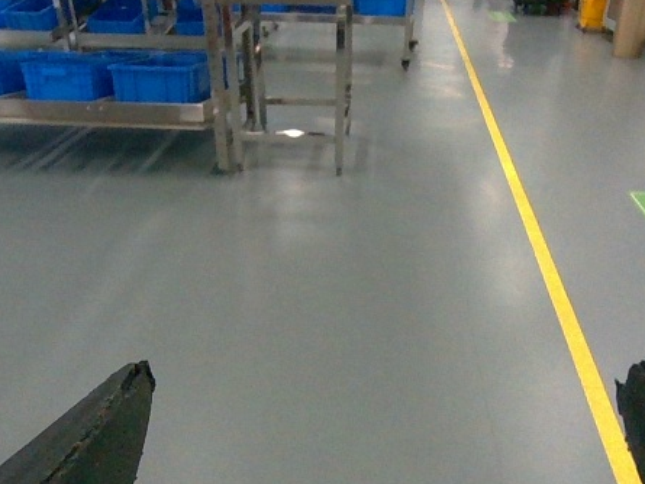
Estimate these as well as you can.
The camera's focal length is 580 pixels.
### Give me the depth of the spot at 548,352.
162.5 cm

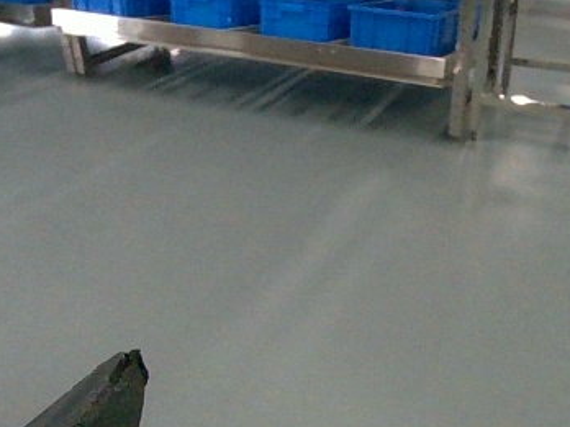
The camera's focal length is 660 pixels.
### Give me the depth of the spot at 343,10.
253.5 cm

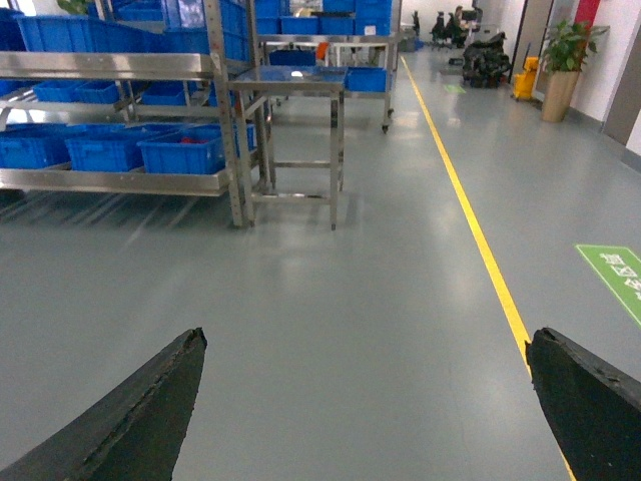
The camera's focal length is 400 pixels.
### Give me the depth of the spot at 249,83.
186.0 cm

